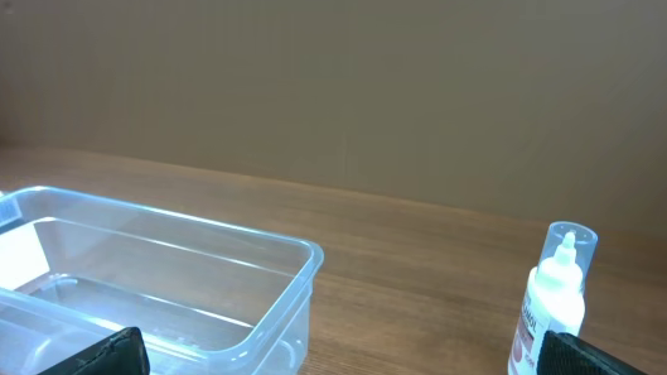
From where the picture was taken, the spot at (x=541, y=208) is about 57.7cm away.
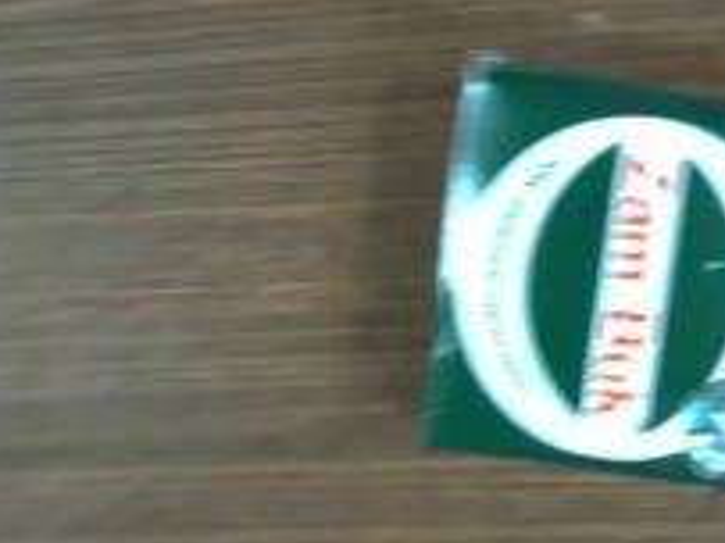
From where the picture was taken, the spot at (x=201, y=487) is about 22.0cm away.
